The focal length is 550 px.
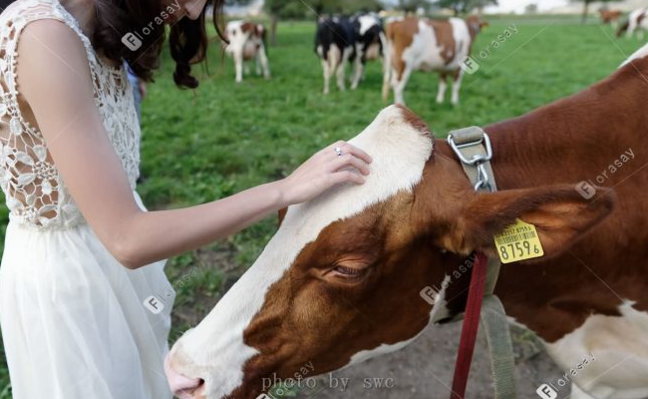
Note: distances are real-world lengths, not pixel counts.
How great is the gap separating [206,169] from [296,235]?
434 centimetres

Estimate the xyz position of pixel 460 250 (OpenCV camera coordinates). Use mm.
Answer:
(380, 143, 1534)

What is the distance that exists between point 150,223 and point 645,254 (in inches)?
62.0

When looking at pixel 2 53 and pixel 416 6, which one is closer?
pixel 2 53

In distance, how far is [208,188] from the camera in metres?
5.08

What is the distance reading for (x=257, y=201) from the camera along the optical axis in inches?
52.8

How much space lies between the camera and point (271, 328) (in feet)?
5.18

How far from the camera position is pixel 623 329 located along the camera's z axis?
2.02 meters

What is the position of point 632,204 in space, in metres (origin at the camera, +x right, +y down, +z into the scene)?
(1.00, 0.02, 1.77)

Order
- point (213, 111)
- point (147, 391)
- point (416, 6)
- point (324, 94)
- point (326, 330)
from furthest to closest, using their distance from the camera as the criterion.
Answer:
point (416, 6) > point (324, 94) > point (213, 111) > point (147, 391) > point (326, 330)

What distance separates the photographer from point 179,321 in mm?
3318

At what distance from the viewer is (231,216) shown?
1318mm

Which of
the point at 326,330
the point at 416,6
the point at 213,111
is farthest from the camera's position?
the point at 416,6

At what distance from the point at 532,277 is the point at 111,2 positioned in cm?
153

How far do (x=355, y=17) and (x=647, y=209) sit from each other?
41.6 feet

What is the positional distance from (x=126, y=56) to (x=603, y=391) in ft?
7.23

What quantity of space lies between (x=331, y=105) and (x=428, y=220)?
8.03 meters

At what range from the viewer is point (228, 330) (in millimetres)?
1553

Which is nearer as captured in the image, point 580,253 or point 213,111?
point 580,253

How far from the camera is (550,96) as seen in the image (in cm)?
975

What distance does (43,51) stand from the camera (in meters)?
1.29

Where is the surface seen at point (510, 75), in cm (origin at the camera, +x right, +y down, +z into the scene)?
(417, -277, 1220)

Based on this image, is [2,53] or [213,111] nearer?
[2,53]
